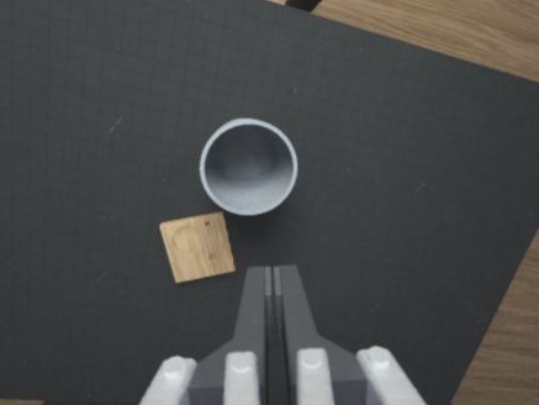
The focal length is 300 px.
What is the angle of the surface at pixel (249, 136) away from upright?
90°

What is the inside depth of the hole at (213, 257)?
0.5cm

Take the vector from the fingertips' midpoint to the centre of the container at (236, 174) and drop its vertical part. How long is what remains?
0.5cm

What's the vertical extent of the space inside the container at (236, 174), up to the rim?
9.9cm

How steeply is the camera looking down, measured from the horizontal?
69°

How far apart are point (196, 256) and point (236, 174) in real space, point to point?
12.5cm

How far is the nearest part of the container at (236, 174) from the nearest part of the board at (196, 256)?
4.4cm

